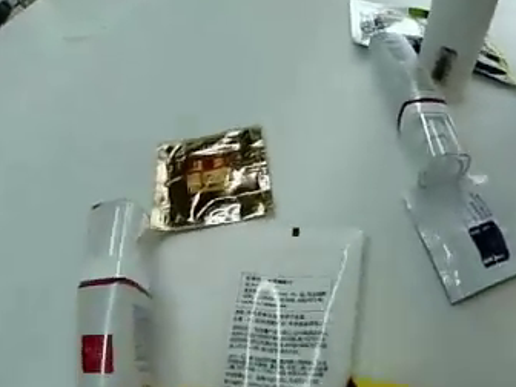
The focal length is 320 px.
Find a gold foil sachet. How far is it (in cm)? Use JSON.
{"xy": [214, 177], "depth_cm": 17.1}
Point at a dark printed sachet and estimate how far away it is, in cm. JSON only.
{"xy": [393, 20], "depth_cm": 25.1}
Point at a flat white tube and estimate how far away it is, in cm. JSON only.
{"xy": [283, 375], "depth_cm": 12.3}
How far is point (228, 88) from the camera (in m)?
0.21
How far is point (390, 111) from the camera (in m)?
0.19
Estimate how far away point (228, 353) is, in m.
0.13
